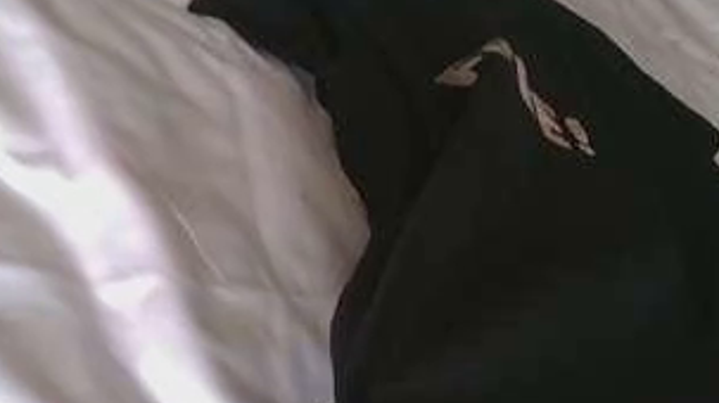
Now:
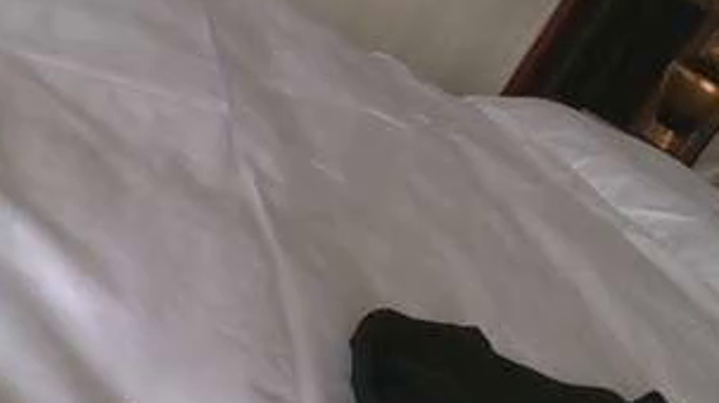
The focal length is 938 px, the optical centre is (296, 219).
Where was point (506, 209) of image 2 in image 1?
out of view
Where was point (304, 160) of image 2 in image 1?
out of view
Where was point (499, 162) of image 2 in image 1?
out of view
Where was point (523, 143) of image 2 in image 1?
out of view
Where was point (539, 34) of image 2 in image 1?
out of view
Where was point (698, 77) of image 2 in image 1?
out of view
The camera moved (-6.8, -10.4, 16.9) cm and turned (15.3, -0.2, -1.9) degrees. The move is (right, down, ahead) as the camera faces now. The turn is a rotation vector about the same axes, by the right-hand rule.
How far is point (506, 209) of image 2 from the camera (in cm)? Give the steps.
Match in image 1: out of view, so can't triangulate
Estimated depth ≈ 101.9 cm
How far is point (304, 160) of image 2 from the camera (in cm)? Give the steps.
Match in image 1: out of view, so can't triangulate
Estimated depth ≈ 78.0 cm
